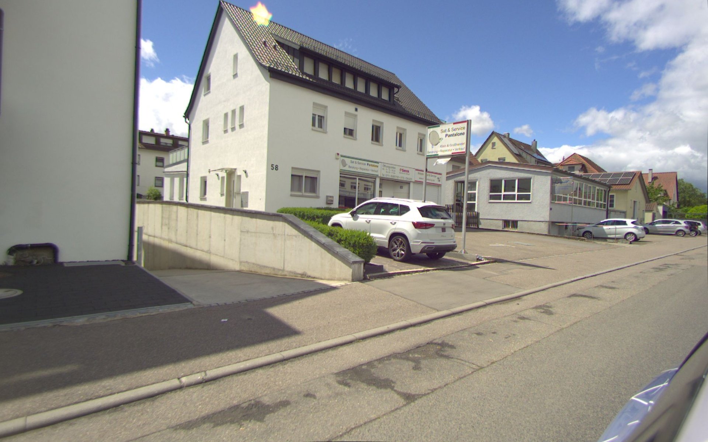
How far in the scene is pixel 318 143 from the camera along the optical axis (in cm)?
1863

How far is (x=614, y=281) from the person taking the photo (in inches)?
344

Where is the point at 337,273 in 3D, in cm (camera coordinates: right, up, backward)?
(-26, -115, -778)

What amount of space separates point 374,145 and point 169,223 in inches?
455

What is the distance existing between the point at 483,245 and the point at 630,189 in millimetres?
33380

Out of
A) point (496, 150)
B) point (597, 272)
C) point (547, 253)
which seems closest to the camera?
point (597, 272)

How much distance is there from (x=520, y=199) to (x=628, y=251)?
11.5m

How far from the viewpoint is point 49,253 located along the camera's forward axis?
8.33 m

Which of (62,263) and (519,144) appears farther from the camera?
(519,144)

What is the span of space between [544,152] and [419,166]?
42.5m

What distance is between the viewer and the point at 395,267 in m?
8.58

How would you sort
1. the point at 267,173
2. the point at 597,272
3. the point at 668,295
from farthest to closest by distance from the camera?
the point at 267,173, the point at 597,272, the point at 668,295

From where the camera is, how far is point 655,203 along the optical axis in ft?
153

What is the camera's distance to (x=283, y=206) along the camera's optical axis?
57.1 feet

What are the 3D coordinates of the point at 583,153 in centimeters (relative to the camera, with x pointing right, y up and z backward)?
(4076, 1067, -6360)

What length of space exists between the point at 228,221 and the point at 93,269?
4.67 metres

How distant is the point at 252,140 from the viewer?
17.9 m

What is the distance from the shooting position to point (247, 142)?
1838 centimetres

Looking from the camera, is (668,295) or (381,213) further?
(381,213)

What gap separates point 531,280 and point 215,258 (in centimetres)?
994

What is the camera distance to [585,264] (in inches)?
451

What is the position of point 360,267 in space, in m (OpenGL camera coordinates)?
(0.22, -1.00, -7.44)

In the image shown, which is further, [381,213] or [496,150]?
[496,150]
